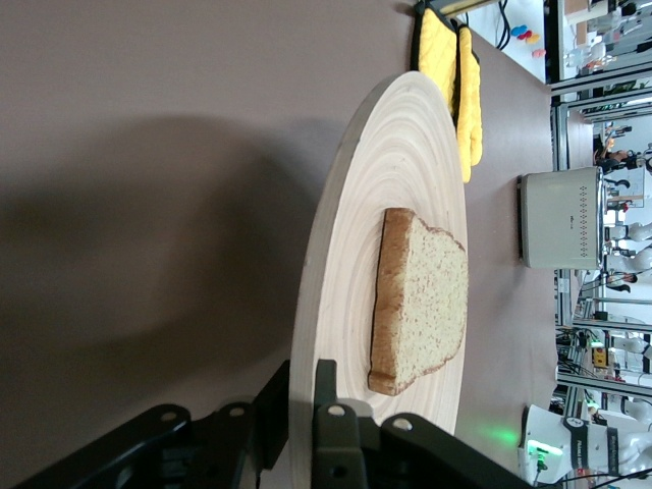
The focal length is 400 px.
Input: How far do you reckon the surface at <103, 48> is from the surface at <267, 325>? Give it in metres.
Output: 0.191 metres
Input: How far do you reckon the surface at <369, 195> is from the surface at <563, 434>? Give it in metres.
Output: 1.146 metres
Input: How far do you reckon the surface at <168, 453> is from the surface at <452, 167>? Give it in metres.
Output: 0.283 metres
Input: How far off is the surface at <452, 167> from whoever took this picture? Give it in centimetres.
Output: 31.7 centimetres
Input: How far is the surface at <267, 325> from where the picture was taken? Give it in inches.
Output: 11.1 inches
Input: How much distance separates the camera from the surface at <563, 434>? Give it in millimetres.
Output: 1041 millimetres
